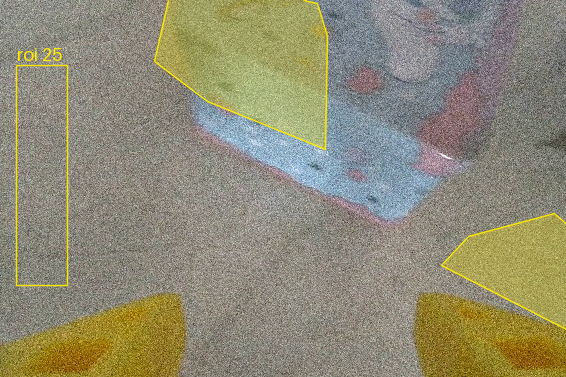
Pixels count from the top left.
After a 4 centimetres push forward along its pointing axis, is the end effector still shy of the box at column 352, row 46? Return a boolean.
True
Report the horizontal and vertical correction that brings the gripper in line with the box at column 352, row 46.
Right 2.2 centimetres, up 4.3 centimetres.
